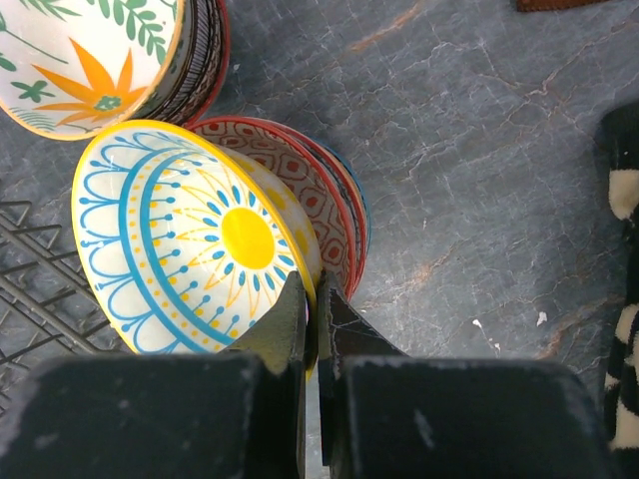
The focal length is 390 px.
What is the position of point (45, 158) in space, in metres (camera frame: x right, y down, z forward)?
(-0.208, -0.063, 0.293)

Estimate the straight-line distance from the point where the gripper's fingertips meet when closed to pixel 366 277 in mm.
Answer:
148

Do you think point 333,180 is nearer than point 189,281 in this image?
Yes

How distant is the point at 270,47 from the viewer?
271 mm

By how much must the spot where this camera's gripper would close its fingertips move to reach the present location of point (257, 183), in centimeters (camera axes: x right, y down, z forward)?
(-1.8, -3.5, -2.5)

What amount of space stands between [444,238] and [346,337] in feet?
0.714

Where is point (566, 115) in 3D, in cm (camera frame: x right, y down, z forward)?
(17.0, -8.6, 26.6)

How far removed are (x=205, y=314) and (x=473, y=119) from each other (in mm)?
218

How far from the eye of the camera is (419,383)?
3.3cm

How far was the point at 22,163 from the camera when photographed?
11.59 inches

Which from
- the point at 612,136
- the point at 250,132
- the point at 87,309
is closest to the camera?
the point at 250,132

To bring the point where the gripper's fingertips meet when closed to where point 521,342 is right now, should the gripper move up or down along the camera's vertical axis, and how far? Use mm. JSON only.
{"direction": "down", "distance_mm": 60}

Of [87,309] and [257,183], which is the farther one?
[87,309]

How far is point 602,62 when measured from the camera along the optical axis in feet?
0.850

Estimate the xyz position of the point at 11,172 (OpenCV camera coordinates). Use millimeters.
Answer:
(-236, -53, 296)

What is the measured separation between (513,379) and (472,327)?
284 mm

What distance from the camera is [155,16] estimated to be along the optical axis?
213 mm

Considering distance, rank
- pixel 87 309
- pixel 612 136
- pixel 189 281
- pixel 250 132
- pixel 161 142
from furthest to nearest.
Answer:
1. pixel 87 309
2. pixel 612 136
3. pixel 189 281
4. pixel 250 132
5. pixel 161 142

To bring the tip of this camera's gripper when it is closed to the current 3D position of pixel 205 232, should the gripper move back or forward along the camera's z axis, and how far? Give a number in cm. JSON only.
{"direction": "forward", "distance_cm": 4.4}

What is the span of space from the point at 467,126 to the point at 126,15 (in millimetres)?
224

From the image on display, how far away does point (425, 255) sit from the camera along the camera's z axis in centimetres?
28.7

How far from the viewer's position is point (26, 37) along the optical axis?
20.6 centimetres

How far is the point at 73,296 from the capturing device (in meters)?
0.309

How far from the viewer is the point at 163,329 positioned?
19.0 centimetres

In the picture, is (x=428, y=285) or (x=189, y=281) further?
(x=428, y=285)

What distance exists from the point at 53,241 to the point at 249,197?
21.7 cm

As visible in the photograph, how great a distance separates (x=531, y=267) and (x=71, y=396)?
0.307 m
